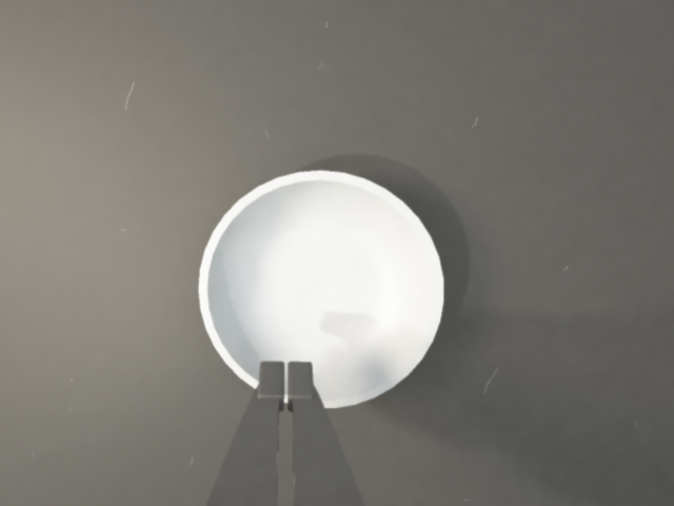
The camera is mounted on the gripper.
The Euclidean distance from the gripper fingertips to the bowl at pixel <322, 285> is 3.9 cm.
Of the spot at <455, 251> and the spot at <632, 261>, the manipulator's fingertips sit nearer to the spot at <455, 251>.
